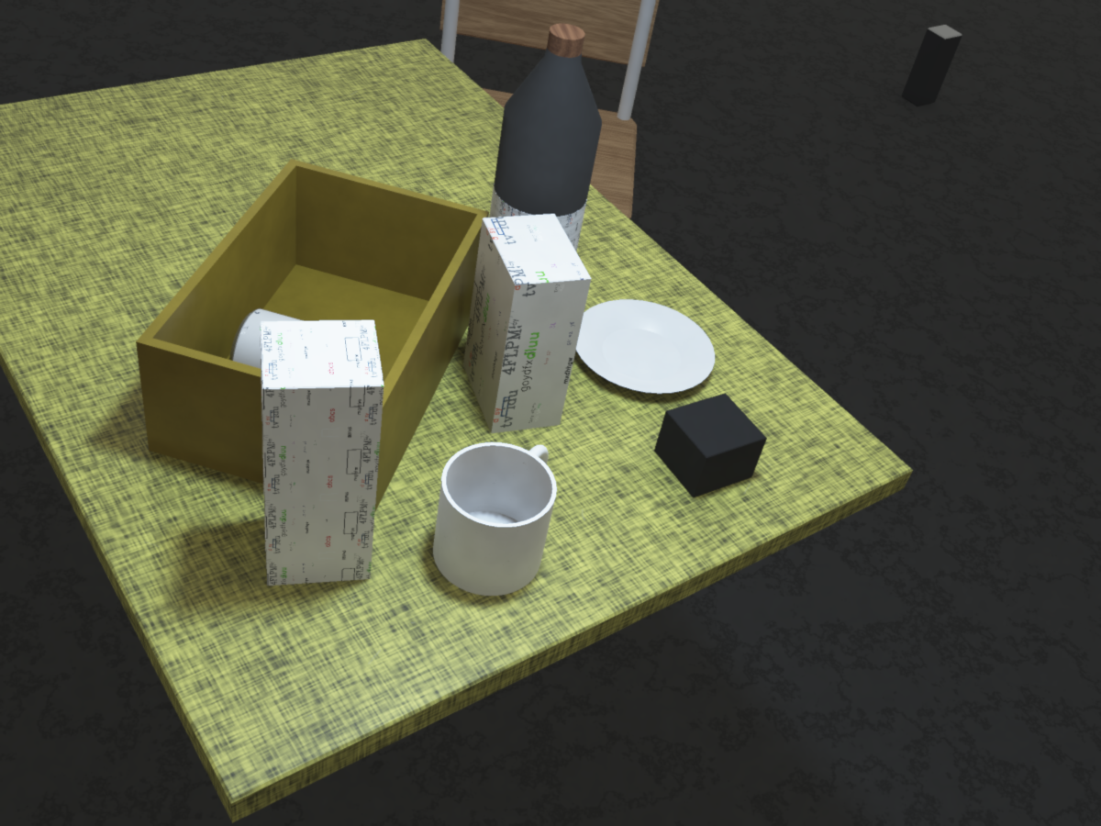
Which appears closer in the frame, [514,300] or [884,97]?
[514,300]

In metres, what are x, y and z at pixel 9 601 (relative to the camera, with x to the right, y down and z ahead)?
(-0.880, 0.307, 1.886)

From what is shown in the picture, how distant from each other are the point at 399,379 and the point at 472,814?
1032mm

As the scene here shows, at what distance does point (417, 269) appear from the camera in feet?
3.80

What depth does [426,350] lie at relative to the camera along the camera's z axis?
3.249ft

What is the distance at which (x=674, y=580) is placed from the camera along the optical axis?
962mm

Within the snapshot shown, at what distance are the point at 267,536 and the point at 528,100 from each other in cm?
43.0

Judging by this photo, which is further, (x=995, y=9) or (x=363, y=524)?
(x=995, y=9)

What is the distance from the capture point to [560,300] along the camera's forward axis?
3.182 feet

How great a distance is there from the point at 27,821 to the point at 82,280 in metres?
0.91

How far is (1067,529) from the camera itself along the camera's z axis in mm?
2391

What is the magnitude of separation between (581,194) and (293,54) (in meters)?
2.58

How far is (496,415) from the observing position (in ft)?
3.42

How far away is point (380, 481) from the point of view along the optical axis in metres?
0.95

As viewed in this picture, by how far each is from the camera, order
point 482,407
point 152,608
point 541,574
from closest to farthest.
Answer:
point 152,608 < point 541,574 < point 482,407

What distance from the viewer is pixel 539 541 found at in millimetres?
906

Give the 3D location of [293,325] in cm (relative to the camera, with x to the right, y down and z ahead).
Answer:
(-17.9, -6.1, 80.7)
